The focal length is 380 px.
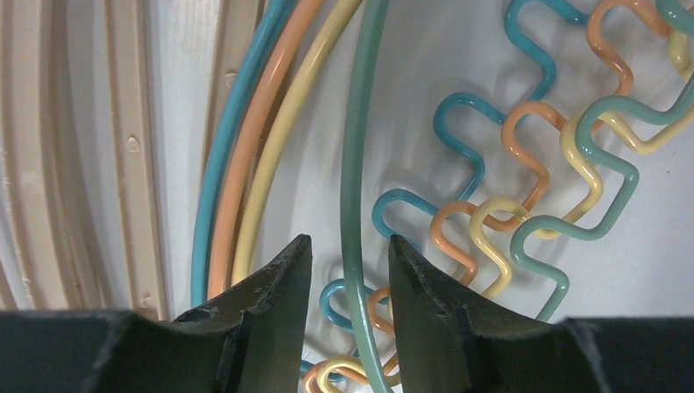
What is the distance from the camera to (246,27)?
0.472 ft

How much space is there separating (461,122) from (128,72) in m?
0.150

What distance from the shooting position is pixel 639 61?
0.144 m

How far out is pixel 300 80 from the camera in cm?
12.3

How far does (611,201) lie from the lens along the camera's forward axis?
155 millimetres

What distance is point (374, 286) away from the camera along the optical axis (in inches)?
7.02

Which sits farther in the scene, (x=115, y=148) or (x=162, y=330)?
(x=115, y=148)

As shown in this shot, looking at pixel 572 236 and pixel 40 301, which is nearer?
pixel 572 236

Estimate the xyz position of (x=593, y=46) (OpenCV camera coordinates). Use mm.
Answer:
(93, -56, 139)

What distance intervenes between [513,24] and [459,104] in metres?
0.037

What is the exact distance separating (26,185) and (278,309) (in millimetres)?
146

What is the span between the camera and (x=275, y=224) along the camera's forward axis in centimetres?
18.1

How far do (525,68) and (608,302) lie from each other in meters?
0.108

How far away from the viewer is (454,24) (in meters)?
0.155

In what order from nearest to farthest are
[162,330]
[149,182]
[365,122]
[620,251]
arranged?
[162,330], [365,122], [620,251], [149,182]

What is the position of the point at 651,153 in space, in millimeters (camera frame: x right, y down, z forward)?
(125, -18, 150)

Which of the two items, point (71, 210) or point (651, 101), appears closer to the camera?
point (651, 101)

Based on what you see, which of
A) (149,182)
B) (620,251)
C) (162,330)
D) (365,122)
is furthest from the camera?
(149,182)

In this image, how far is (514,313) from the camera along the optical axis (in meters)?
0.075

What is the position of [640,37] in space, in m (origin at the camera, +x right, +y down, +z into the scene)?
(0.113, -0.061, 0.143)

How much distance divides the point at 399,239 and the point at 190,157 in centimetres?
11.0

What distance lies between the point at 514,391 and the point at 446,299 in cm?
4.0

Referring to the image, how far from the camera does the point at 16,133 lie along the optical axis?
0.155m
